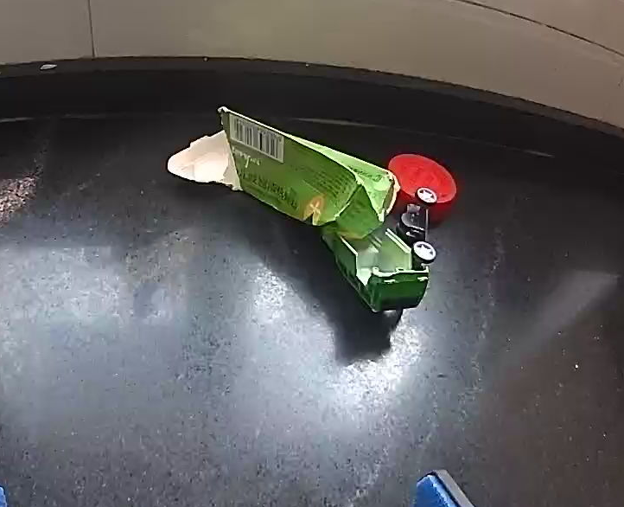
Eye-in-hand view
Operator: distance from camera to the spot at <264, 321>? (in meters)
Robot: Around 0.271 m.
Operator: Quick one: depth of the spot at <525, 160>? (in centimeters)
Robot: Estimated at 43.5 cm.
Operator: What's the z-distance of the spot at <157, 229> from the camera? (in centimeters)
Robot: Around 29.9 cm.
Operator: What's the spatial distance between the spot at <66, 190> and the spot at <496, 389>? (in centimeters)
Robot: approx 28.1 cm
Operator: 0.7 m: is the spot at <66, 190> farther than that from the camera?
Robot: no
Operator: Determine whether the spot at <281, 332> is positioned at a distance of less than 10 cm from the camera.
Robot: no
